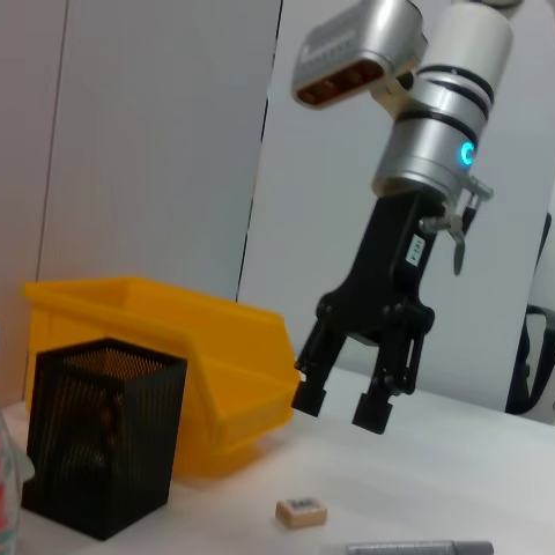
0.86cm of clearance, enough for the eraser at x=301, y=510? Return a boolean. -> false
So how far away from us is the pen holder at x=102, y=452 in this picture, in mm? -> 447mm
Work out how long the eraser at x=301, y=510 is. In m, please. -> 0.039m
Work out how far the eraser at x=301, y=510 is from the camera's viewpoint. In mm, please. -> 513mm
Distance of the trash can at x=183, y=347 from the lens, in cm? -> 54.0cm
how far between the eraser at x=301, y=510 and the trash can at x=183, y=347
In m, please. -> 0.150m
